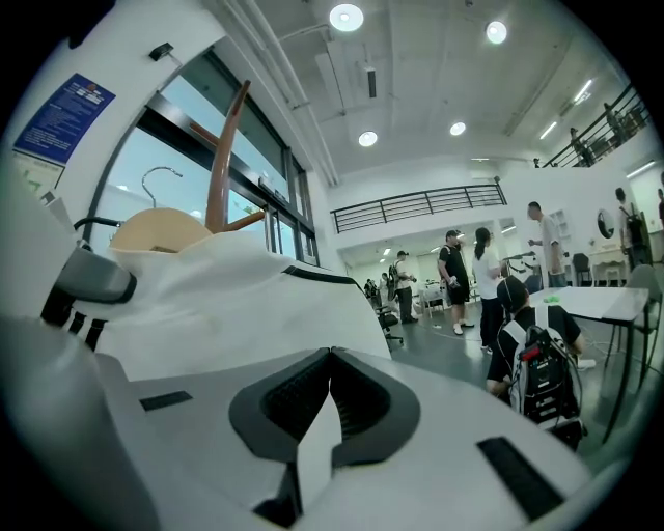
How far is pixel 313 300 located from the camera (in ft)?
0.569

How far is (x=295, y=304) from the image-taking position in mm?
159

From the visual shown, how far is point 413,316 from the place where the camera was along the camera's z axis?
365.3 centimetres

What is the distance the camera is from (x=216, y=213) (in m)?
0.224

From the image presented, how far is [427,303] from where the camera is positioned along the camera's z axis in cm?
376.5

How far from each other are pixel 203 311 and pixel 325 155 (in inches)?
184.10

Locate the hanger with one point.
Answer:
(156, 230)

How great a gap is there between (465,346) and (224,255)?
2849 millimetres

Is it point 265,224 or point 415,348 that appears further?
point 415,348

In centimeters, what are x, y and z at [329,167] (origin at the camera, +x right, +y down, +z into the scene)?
(-7.5, -297.6, 410.6)

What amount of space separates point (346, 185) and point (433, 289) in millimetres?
4124

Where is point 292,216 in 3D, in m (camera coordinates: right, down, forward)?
(-0.687, -0.915, 2.577)

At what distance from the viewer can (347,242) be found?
4.756 m

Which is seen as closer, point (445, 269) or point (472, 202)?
point (445, 269)

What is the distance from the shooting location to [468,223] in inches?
151.33

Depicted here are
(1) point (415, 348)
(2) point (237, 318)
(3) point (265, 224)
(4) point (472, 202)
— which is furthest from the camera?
(4) point (472, 202)

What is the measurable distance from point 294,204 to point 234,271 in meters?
3.107

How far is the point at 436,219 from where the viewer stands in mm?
4129
